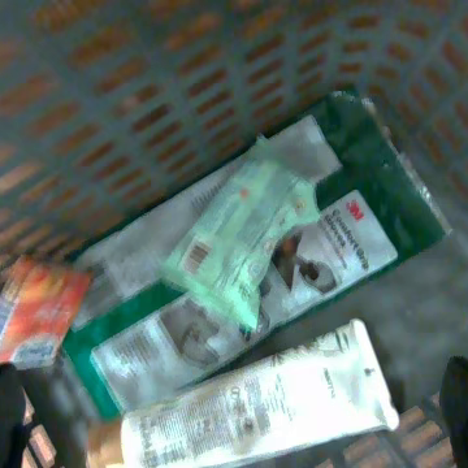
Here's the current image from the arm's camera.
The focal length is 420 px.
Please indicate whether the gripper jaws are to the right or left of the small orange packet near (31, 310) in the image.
right
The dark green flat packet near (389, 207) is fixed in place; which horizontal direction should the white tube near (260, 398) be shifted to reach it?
right
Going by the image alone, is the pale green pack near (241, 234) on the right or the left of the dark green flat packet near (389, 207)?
left
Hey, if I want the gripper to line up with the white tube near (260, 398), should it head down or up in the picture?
down
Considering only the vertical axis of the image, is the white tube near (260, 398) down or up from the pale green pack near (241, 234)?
down
